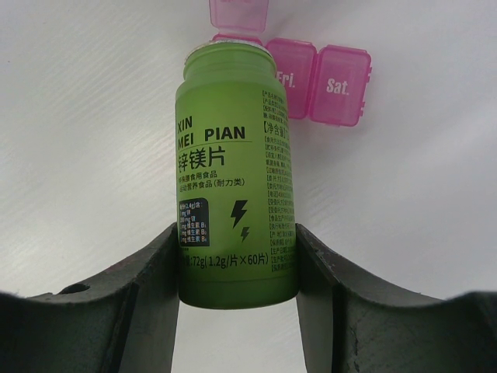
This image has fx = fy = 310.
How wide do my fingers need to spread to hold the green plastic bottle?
About 1.8 inches

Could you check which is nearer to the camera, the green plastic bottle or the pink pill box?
The green plastic bottle

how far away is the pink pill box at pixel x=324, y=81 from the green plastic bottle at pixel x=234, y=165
About 3.2 inches

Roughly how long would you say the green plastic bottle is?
About 3.9 inches

